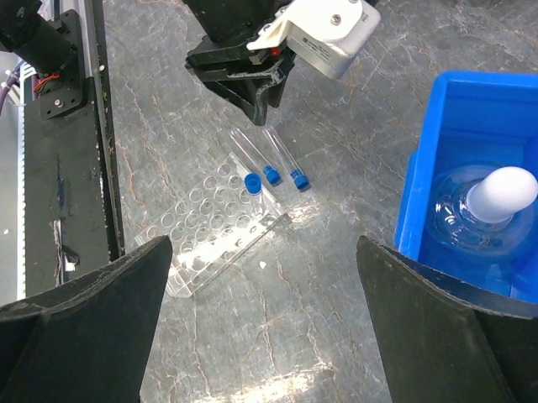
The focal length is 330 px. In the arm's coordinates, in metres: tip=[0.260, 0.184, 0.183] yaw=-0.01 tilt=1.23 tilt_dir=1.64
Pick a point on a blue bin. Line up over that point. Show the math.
Blue bin: pixel (481, 117)
Spot straight below the gripper: (307, 287)
Error right in the image ≈ 0.156 m
Error up in the image ≈ 0.126 m
Image right, in the arm's axes = (cos(yaw), sin(yaw)) = (cos(-0.01), sin(-0.01)) = (1.000, -0.010)
Image up, in the arm's axes = (-sin(yaw), cos(yaw)) = (0.010, 1.000)
Move = error right * image right + error up * image up = 0.156 * (1.000, -0.010) + 0.126 * (0.010, 1.000) = (0.157, 0.124) m
New position = tip + move = (0.260, 0.184) + (0.157, 0.124) = (0.417, 0.308) m
Length of the move = sqrt(0.157^2 + 0.124^2) = 0.200 m
Lined up before the move (within 0.02 m)? 0.200 >= 0.02, so no
